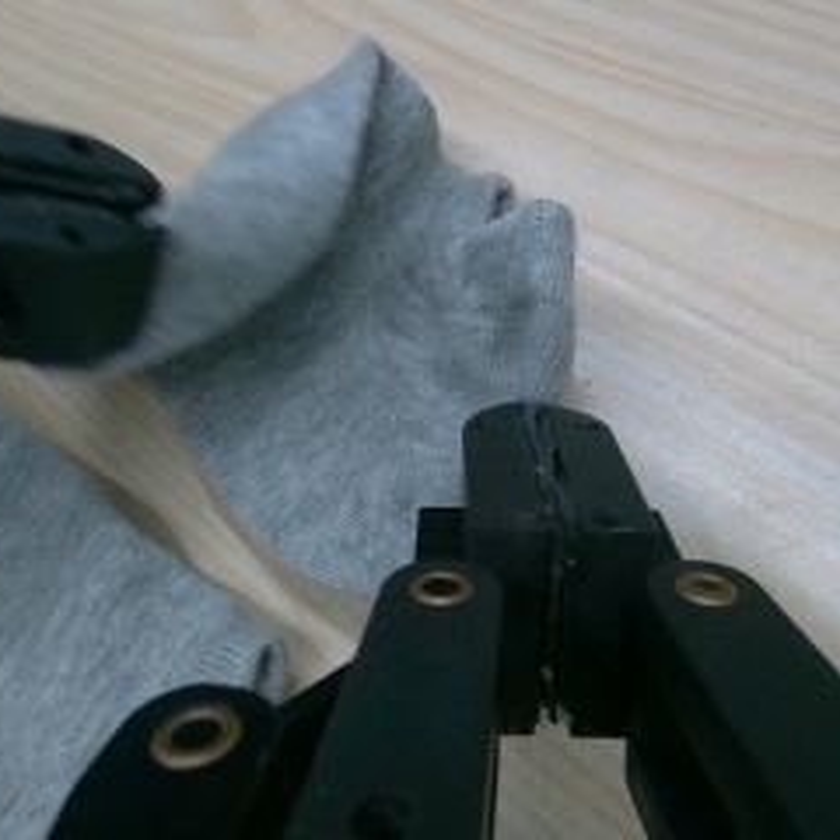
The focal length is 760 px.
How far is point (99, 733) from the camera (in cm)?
11.3
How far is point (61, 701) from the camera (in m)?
0.116
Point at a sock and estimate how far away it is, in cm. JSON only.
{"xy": [411, 330], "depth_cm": 12.0}
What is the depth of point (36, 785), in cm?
11.2
